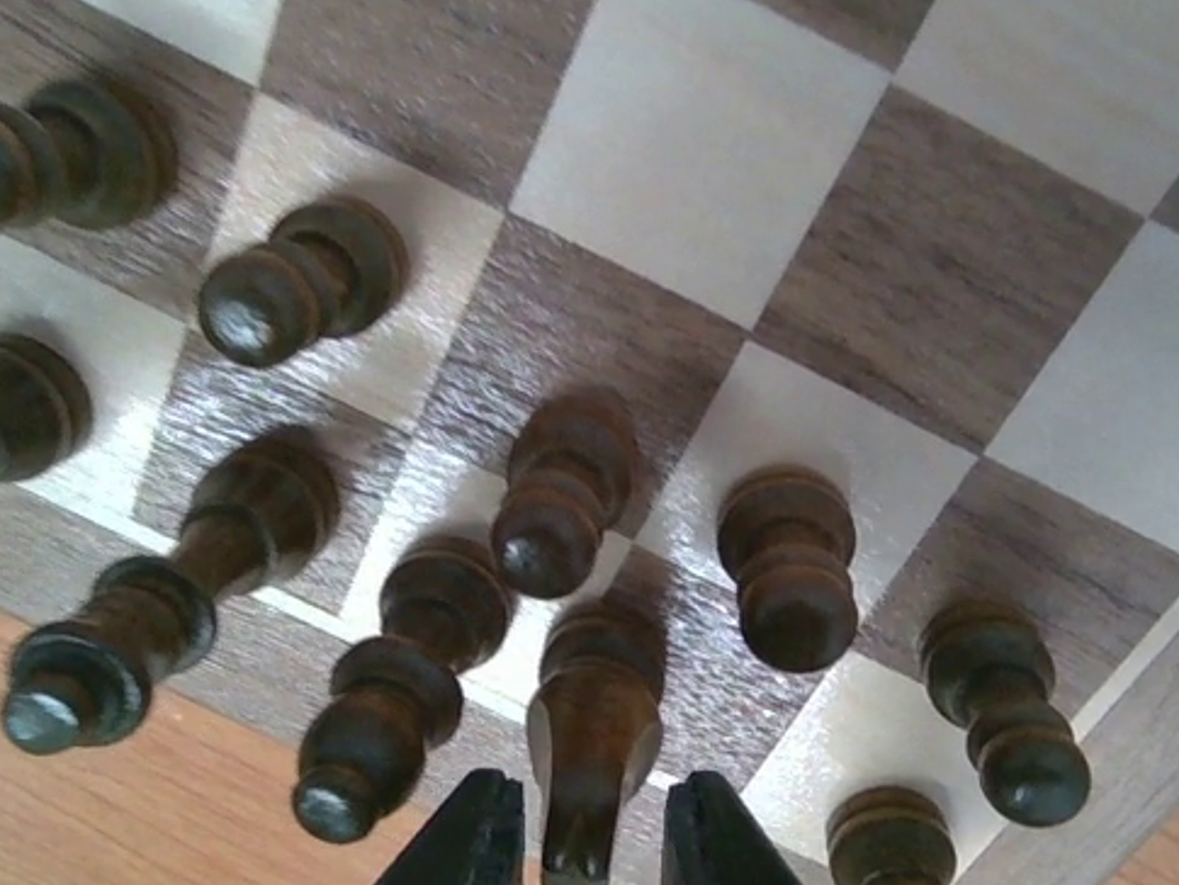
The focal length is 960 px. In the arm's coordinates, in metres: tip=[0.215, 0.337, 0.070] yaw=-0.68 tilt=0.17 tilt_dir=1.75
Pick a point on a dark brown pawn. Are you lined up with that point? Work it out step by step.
Dark brown pawn: at (788, 536)
Spot straight below the gripper: (604, 808)
Gap right in the picture ~ 0.018 m
Gap up in the picture ~ 0.021 m
Picture right, in the arm's axes = (cos(yaw), sin(yaw)) = (cos(-0.68), sin(-0.68)) = (0.778, -0.629)
Picture up, in the arm's axes = (-sin(yaw), cos(yaw)) = (0.629, 0.778)
Move = gap right * picture right + gap up * picture up = 0.018 * (0.778, -0.629) + 0.021 * (0.629, 0.778) = (0.027, 0.005) m
Target = tip + move = (0.215, 0.337) + (0.027, 0.005) = (0.242, 0.342) m
Length of the move = sqrt(0.027**2 + 0.005**2) = 0.027 m
Lined up (within 0.02 m)? 0.027 >= 0.02, so no
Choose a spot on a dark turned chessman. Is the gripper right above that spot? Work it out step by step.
Dark turned chessman: at (86, 672)
Spot straight below the gripper: (604, 808)
Gap right in the picture ~ -0.043 m
Gap up in the picture ~ 0.021 m
Picture right, in the arm's axes = (cos(yaw), sin(yaw)) = (cos(-0.68), sin(-0.68)) = (0.778, -0.629)
Picture up, in the arm's axes = (-sin(yaw), cos(yaw)) = (0.629, 0.778)
Move = gap right * picture right + gap up * picture up = -0.043 * (0.778, -0.629) + 0.021 * (0.629, 0.778) = (-0.020, 0.043) m
Target = tip + move = (0.215, 0.337) + (-0.020, 0.043) = (0.195, 0.380) m
Length of the move = sqrt((-0.020)**2 + 0.043**2) = 0.047 m
Lined up (within 0.02 m)? 0.047 >= 0.02, so no
